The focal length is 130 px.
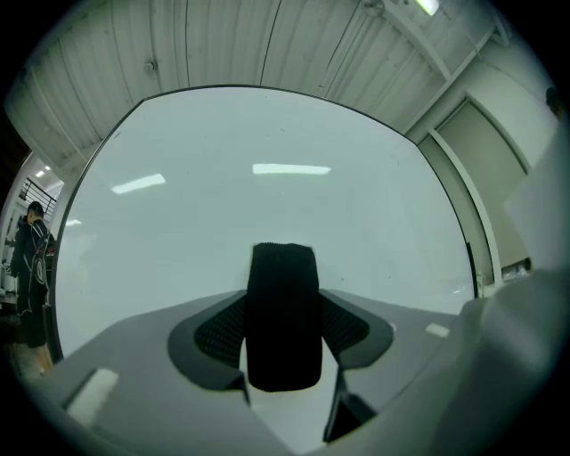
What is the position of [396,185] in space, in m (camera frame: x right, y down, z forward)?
(0.230, -0.086, 0.224)

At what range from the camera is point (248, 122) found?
0.188 metres

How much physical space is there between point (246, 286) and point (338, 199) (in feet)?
0.481

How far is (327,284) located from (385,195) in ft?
0.620

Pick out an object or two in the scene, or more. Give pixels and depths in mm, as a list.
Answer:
- black eraser [283, 312]: 89 mm

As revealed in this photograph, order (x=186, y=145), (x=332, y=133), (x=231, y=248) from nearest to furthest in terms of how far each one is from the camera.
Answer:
(x=231, y=248)
(x=186, y=145)
(x=332, y=133)

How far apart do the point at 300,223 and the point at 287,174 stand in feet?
0.221

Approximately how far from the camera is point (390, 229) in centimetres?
17.3

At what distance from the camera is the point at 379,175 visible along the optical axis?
21.9 centimetres

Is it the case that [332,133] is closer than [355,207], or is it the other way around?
[355,207]

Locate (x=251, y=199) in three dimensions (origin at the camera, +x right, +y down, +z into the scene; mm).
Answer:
(-35, -29, 137)

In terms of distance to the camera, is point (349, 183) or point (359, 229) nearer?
point (359, 229)

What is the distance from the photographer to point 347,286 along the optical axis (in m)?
0.127

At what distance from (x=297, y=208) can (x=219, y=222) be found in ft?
0.266

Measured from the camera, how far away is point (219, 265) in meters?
0.107

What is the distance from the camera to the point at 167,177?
0.402ft

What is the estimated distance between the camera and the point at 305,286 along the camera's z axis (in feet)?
0.318

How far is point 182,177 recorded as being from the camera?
127 mm
